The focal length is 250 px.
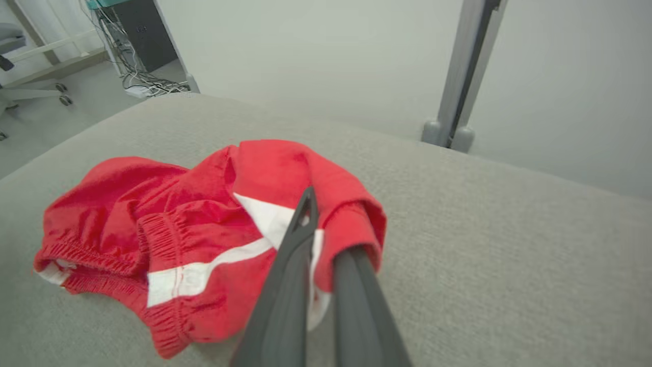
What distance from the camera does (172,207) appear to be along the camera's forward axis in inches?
7.03

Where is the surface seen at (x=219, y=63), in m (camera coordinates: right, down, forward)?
(-0.371, -0.409, 0.871)

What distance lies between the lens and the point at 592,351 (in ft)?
0.471

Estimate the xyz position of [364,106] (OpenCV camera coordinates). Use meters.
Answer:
(0.105, -0.194, 0.653)

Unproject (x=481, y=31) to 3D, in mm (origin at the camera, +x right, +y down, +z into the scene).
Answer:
(281, -266, 435)

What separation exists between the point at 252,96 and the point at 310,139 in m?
0.625

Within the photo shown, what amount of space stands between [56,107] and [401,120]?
2.385 meters

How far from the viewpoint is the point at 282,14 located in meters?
0.616

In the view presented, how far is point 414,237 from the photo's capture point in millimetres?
214

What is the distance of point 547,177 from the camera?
27.4 centimetres

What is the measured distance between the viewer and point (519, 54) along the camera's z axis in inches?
16.29

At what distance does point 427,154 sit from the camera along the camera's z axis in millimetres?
314

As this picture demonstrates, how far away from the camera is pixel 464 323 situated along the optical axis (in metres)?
0.163

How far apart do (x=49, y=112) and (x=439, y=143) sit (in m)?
2.446

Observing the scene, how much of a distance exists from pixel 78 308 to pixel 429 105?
636mm

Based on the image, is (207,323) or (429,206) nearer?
(207,323)

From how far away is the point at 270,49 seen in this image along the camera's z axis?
70.5cm

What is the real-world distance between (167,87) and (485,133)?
1773 mm

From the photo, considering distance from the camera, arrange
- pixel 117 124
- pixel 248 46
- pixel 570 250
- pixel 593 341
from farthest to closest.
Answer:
pixel 248 46 > pixel 117 124 > pixel 570 250 > pixel 593 341

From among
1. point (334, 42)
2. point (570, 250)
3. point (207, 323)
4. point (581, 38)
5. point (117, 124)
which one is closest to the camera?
point (207, 323)

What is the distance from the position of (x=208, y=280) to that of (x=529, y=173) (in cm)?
33.8

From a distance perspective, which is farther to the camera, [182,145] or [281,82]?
[281,82]

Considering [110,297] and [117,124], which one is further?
[117,124]
